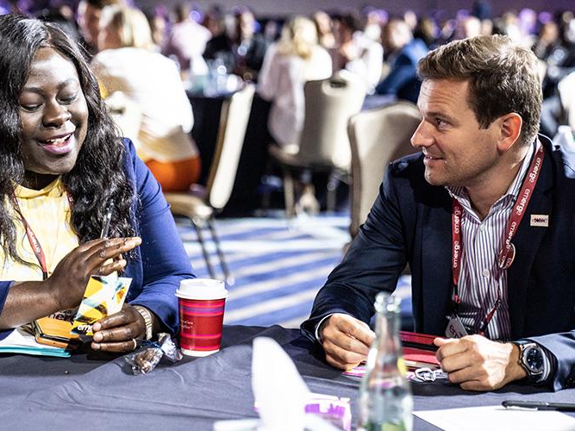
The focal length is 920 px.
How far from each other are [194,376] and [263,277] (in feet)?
12.0

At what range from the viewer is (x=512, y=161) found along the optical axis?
1.87 m

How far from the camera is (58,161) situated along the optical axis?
1760 millimetres

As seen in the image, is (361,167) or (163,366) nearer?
(163,366)

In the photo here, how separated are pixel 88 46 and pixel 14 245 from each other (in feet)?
2.29

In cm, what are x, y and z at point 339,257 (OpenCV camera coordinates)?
(32, 26, 565)

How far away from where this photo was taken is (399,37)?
29.0 feet

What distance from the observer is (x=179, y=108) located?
4.77 meters

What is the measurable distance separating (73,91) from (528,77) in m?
0.89

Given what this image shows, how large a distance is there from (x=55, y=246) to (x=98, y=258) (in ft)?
1.26

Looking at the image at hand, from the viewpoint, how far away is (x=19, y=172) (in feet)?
5.74

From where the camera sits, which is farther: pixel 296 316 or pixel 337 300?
pixel 296 316

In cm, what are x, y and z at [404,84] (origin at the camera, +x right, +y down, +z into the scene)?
(96, -108, 761)

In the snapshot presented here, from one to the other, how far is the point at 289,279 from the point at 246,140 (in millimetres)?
1869

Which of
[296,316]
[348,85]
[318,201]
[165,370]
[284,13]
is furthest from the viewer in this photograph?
[284,13]

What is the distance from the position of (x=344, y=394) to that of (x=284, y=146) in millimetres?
5173

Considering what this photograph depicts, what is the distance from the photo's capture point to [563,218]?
177cm

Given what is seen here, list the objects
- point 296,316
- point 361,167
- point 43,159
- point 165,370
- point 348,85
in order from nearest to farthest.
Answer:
point 165,370
point 43,159
point 361,167
point 296,316
point 348,85

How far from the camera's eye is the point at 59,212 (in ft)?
5.95

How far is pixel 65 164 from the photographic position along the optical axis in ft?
5.80

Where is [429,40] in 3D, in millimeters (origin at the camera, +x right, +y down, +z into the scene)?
(1491, -1842, 9738)

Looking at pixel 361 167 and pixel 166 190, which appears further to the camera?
pixel 166 190

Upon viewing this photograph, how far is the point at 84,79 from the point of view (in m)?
1.83
